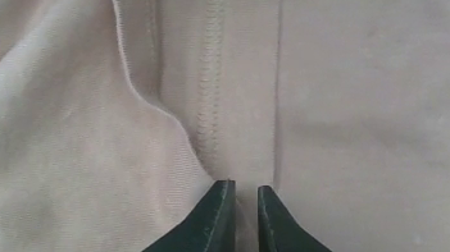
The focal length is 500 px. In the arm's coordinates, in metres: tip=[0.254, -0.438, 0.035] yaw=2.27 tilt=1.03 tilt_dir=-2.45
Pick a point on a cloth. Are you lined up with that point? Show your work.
Cloth: at (395, 23)
Where the gripper would land if lowered vertically: (242, 195)
Gap right in the picture ≈ 0.052 m
Gap up in the picture ≈ 0.060 m
Picture right, in the arm's axes = (cos(yaw), sin(yaw)) = (cos(2.27), sin(2.27)) = (-0.644, 0.765)
Picture up, in the arm's axes = (-sin(yaw), cos(yaw)) = (-0.765, -0.644)
Move = gap right * picture right + gap up * picture up = 0.052 * (-0.644, 0.765) + 0.060 * (-0.765, -0.644) = (-0.079, 0.001) m
New position = tip + move = (0.254, -0.438) + (-0.079, 0.001) = (0.175, -0.437) m
Distance to move = sqrt((-0.079)^2 + 0.001^2) = 0.079 m
Lined up (within 0.02 m)? 0.079 >= 0.02, so no
